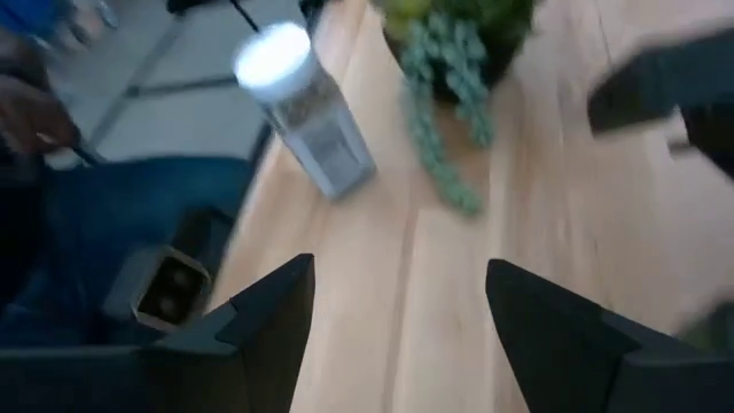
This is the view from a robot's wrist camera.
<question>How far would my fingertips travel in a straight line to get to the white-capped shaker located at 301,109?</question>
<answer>around 12.6cm</answer>
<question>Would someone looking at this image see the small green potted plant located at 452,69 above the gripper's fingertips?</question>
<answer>yes</answer>
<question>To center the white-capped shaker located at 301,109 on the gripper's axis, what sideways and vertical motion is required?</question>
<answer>4.7cm left and 3.5cm up</answer>
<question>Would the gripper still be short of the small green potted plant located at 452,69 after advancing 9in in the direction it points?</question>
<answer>no</answer>
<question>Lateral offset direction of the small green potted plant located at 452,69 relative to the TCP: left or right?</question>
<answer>right</answer>
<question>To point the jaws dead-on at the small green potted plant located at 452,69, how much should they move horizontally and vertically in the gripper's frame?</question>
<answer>4.0cm right and 5.6cm up</answer>
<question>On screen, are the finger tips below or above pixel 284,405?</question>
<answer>above</answer>
